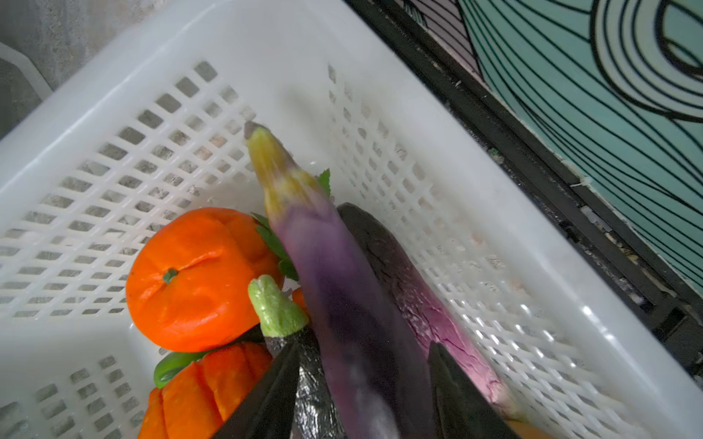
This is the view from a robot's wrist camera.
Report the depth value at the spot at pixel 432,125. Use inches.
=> 3.2 in
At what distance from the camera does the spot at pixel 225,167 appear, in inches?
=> 5.7 in
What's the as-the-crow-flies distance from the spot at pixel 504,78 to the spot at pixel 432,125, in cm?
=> 19.3 cm
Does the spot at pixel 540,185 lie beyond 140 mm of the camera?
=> yep
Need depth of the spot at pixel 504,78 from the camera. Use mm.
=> 219 mm
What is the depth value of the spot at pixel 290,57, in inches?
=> 4.3 in
